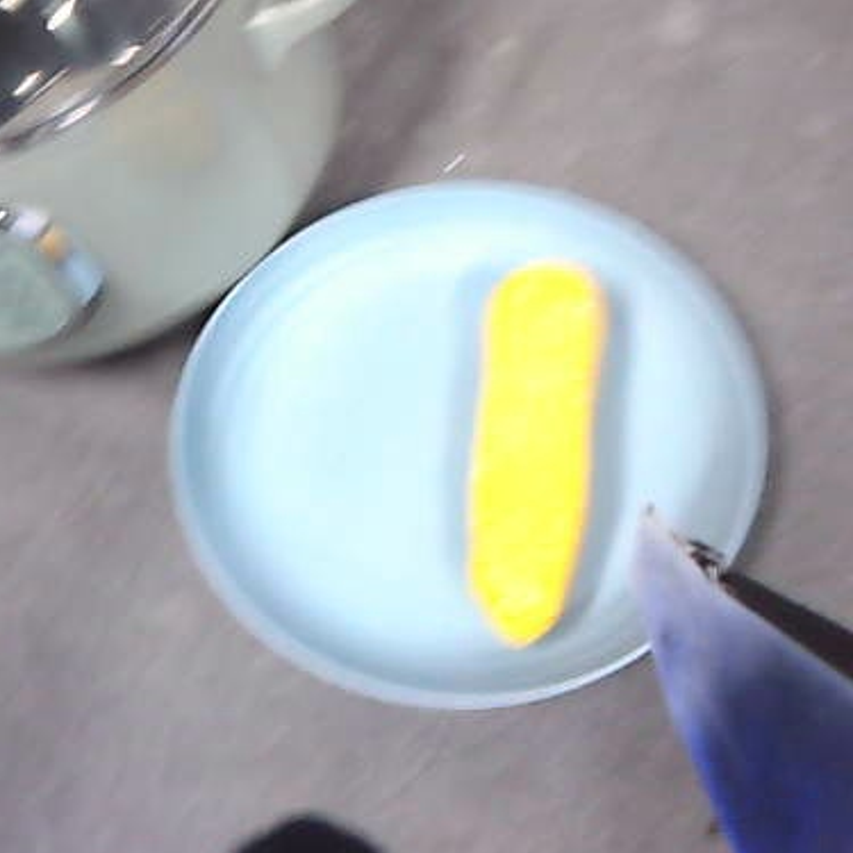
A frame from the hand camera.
### Tell me whether the plate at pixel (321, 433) is left or right of the end effector.
right

### How far ahead of the fingertips is the plate, measured along the gripper's pointing direction (centimeters)? Leave out the unit.
23.2

